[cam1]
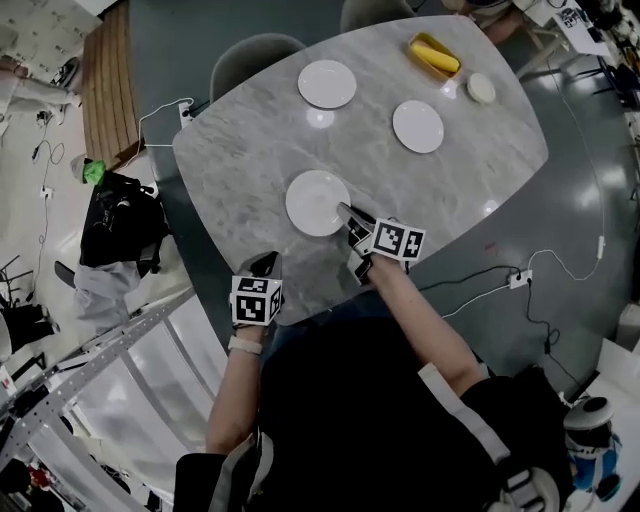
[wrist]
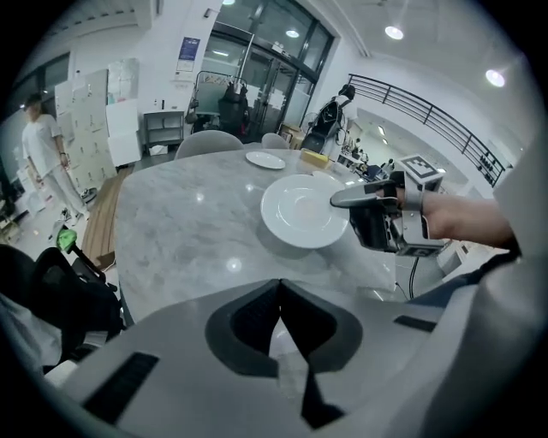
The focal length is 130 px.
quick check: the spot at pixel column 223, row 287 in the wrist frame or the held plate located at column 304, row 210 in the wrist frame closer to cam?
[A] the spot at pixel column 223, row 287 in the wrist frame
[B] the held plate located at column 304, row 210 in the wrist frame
A
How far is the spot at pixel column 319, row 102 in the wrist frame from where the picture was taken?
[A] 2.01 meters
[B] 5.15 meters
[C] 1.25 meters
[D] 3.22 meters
D
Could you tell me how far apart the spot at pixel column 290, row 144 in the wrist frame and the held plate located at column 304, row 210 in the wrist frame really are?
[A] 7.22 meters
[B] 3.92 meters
B
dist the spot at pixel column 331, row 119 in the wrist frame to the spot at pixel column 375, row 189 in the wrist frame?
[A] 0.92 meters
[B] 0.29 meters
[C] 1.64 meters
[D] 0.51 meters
C
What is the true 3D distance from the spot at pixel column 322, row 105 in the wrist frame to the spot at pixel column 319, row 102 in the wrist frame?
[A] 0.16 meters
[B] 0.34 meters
A
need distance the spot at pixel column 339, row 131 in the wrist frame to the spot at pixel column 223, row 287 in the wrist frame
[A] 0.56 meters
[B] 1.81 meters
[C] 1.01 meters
B
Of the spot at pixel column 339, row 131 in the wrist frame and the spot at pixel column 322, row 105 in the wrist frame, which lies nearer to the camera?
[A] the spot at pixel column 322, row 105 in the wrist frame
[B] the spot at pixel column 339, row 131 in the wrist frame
B
